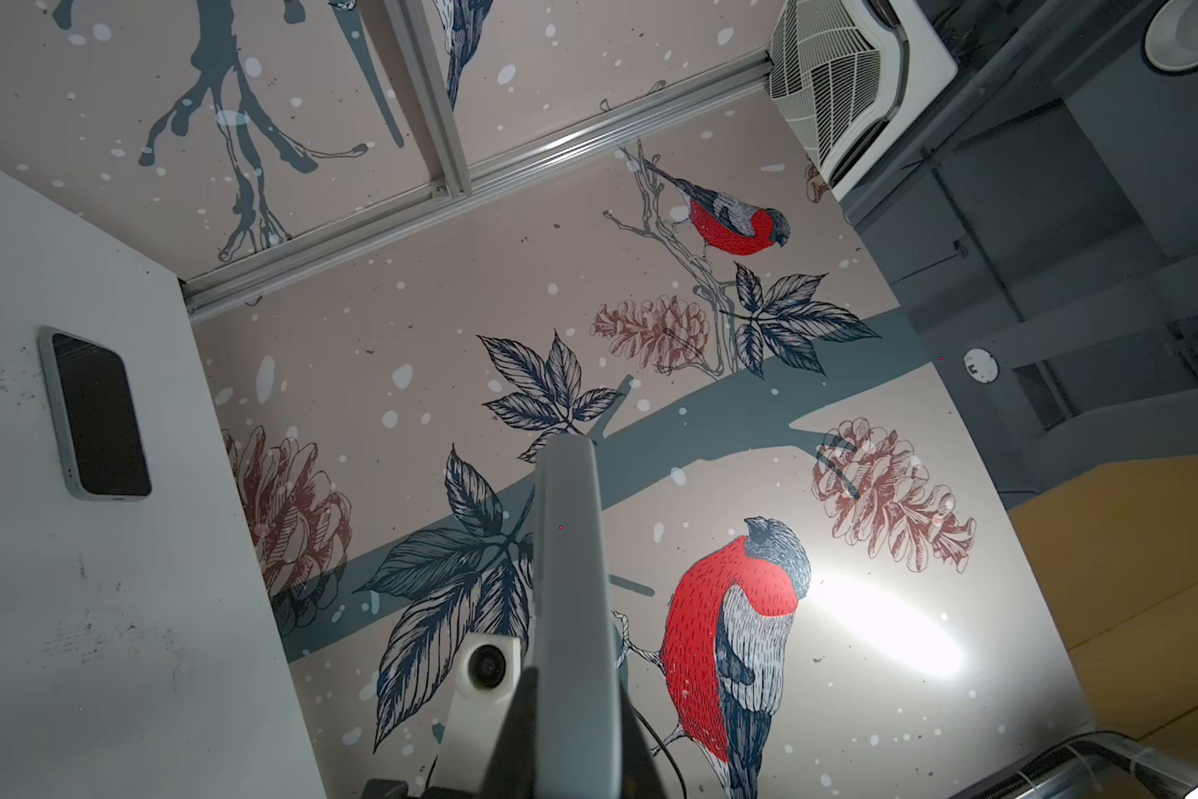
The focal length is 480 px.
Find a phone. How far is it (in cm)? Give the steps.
Position in the image: (84, 370)
Edge pixels: (79, 337), (111, 499)
Size in the image = sqrt((111 - 79)^2 + (499 - 337)^2) = 165 px
True size: about 15.2 cm
Distance from the camera = focal length * true size / size in the image = 480 * 15.2 / 165 = 44.2 cm
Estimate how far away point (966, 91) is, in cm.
165.7
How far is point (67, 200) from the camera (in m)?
0.523
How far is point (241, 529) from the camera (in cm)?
58.9
